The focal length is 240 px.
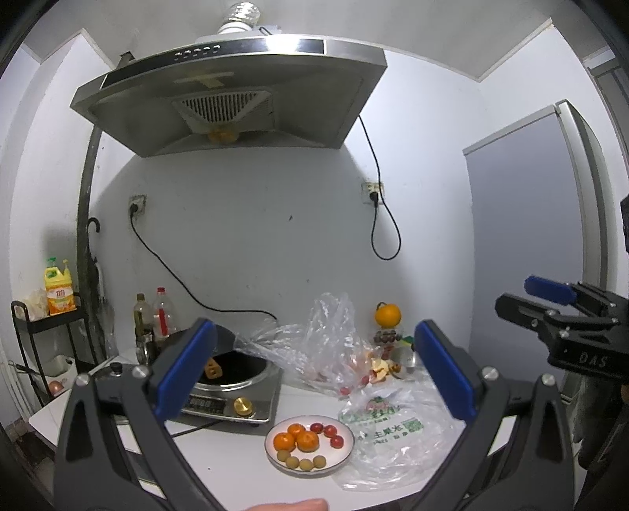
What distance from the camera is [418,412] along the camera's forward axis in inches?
17.98

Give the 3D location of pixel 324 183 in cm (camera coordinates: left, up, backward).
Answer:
(-4.6, 27.8, -92.2)

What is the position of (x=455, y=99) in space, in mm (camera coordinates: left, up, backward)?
(-839, 913, -1018)

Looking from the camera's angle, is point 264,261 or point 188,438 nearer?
point 188,438

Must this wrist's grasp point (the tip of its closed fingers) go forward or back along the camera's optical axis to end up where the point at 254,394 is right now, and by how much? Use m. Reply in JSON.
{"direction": "forward", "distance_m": 0.347}

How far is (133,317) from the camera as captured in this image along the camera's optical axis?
811 millimetres

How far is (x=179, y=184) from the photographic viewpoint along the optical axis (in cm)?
85.4

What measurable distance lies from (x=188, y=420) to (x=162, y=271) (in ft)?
2.005

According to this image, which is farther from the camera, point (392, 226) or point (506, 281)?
point (392, 226)

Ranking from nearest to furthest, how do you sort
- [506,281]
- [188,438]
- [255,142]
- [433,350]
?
[433,350] → [188,438] → [506,281] → [255,142]

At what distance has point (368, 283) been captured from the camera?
93.5cm

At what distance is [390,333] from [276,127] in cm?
89.5

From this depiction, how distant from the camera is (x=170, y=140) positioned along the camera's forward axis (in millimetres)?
779

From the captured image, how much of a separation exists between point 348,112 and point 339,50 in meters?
0.253

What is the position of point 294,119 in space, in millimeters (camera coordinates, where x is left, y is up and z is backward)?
(63, 468, -745)

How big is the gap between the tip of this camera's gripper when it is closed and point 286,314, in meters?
0.796

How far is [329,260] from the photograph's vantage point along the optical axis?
91.9 cm

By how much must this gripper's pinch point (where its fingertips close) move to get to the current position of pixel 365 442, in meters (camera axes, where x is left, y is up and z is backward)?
(-0.110, -0.358, -0.247)

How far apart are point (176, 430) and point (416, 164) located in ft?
4.210

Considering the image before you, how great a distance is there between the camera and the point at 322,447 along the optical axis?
1.227ft

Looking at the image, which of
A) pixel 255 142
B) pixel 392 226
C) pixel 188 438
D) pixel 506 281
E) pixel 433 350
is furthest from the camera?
pixel 392 226

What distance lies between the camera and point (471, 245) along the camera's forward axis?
100.1 cm

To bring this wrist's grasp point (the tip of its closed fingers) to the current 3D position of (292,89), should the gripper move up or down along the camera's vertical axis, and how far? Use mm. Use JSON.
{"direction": "up", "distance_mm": 494}

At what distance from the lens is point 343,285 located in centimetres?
92.3

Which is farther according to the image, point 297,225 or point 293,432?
point 297,225

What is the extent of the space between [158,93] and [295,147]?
582 millimetres

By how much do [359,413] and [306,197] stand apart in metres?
0.754
